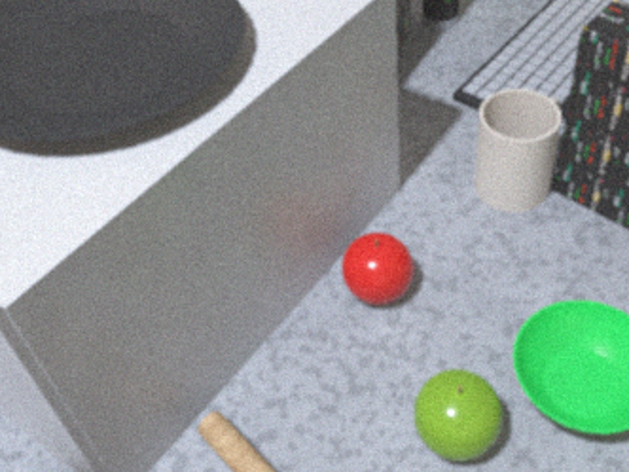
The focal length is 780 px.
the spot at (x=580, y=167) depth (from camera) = 795 mm
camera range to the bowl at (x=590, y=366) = 699 mm
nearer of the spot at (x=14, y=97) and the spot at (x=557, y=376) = the spot at (x=14, y=97)
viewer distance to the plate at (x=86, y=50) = 631 mm
